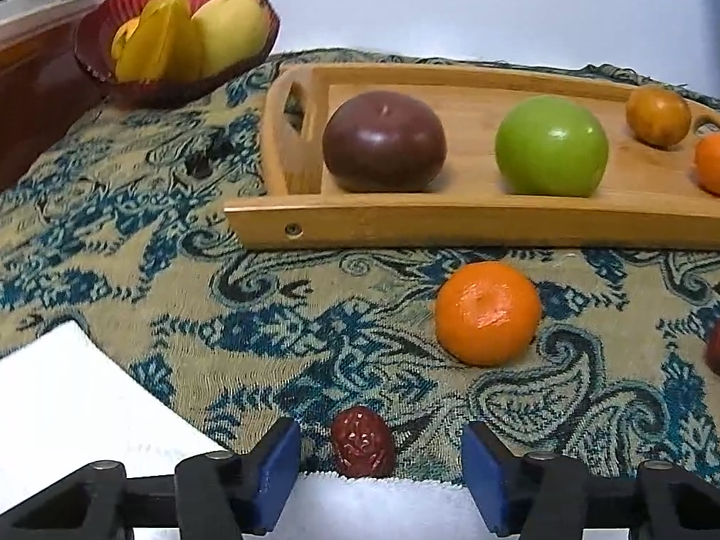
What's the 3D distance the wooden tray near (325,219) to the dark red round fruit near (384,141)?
Close to 5.1 cm.
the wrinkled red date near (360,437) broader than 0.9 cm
yep
